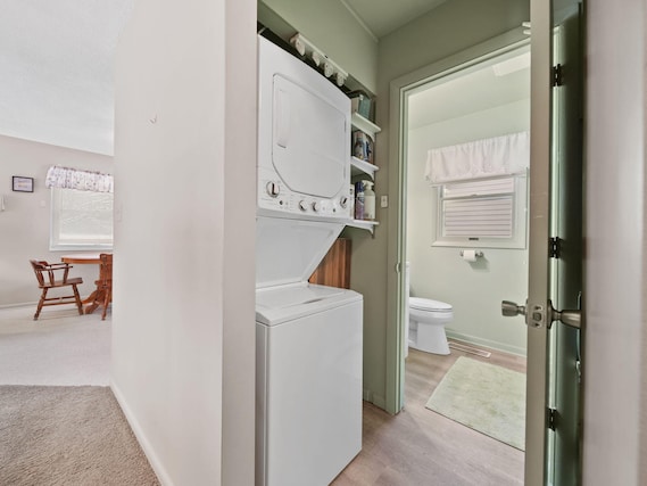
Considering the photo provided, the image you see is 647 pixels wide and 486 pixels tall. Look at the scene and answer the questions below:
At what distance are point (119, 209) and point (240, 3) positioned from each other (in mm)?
1530

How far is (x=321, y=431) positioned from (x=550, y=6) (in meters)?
1.62

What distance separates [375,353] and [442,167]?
230 centimetres

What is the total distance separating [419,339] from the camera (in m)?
2.84

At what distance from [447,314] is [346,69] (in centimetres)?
233

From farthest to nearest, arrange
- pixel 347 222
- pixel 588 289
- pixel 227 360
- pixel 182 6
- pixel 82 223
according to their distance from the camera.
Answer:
pixel 82 223 → pixel 347 222 → pixel 182 6 → pixel 227 360 → pixel 588 289

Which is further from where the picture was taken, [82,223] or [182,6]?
[82,223]

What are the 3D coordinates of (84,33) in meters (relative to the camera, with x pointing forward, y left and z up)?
(1.89, 1.78, 1.55)

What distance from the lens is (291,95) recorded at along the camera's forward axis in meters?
1.20

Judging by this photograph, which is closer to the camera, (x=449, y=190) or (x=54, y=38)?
(x=54, y=38)

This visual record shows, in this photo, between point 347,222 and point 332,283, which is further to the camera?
point 332,283

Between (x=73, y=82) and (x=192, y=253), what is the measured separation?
116 inches

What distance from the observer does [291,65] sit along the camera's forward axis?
1197mm

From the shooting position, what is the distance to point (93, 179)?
4320 millimetres

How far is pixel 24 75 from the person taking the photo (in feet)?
7.65

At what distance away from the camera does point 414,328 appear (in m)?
2.96

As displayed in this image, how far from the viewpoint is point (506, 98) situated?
2.71m

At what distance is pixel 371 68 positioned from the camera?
188cm

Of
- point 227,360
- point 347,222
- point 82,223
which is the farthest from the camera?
point 82,223

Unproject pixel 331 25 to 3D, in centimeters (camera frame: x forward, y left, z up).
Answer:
(157, -4, 127)

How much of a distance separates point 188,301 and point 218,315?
24 cm

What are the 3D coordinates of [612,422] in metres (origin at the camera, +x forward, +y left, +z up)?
(0.39, -0.39, -0.25)

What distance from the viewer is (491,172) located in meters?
2.86
